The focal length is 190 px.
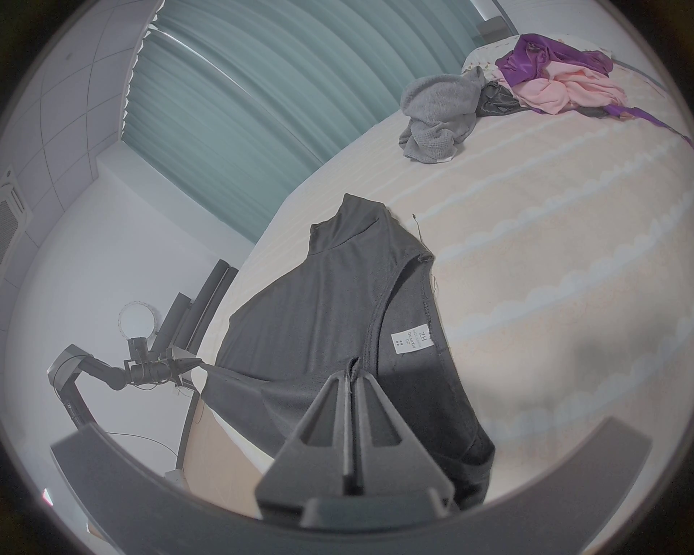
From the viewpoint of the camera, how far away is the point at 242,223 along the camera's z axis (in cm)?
225.7

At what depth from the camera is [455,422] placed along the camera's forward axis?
91 millimetres

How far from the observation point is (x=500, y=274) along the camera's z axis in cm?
12.7

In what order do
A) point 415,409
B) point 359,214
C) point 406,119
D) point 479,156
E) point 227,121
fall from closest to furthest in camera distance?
point 415,409 < point 479,156 < point 359,214 < point 406,119 < point 227,121

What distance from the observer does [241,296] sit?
0.630 m

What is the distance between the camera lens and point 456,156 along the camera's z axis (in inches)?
9.60

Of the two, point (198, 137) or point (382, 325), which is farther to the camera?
point (198, 137)

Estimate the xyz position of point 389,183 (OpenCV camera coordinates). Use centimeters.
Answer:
(8.3, -18.1, 33.6)

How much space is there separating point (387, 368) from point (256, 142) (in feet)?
6.485

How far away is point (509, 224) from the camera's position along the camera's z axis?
0.453 feet

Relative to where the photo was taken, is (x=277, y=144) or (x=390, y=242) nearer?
(x=390, y=242)

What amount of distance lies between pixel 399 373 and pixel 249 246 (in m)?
2.813

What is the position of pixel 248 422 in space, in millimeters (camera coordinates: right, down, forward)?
(-141, 209, 208)

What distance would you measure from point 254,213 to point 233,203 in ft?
0.964

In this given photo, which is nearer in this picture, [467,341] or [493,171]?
[467,341]

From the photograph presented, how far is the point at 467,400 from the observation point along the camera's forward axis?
97 millimetres

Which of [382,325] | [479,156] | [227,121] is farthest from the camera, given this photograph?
[227,121]

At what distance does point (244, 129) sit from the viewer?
1.266 meters

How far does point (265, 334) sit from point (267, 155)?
177.8cm

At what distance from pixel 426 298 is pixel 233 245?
9.012ft

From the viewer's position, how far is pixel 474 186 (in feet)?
0.621

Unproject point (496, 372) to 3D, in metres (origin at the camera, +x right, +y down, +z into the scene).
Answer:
(0.100, 0.064, 0.095)

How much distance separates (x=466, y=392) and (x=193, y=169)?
2706 millimetres
